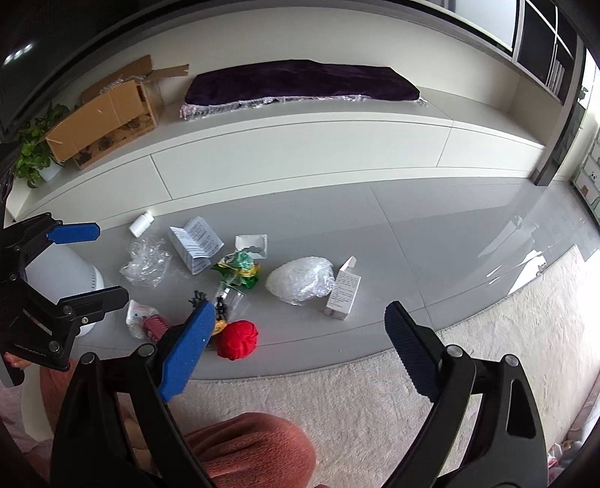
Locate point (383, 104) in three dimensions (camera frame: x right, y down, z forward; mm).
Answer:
(240, -393, 547)

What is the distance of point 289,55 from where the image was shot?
0.60 meters

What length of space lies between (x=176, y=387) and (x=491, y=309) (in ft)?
2.18

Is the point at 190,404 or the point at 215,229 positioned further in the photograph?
the point at 215,229

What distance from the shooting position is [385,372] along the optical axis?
1.214 feet

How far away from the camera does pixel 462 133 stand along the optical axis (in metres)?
0.57

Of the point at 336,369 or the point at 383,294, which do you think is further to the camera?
the point at 383,294

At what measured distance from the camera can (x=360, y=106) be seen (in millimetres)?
524

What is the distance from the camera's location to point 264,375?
15.19 inches

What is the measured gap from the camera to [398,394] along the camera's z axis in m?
0.34

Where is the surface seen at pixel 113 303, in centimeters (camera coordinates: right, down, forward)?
(-11.3, 3.8, 10.3)

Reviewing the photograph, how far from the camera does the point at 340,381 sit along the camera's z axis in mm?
367

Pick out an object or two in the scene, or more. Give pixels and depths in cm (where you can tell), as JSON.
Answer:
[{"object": "rug", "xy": [375, 405], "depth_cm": 33.2}, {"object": "cardboard box", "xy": [103, 122]}, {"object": "white bin", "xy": [64, 280]}, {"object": "plant", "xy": [32, 158]}]

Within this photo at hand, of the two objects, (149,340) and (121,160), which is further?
(121,160)

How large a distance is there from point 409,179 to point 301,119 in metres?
0.43

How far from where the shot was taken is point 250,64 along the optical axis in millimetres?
600

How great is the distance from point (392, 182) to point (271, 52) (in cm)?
60.9

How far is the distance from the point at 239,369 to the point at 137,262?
35.4 cm
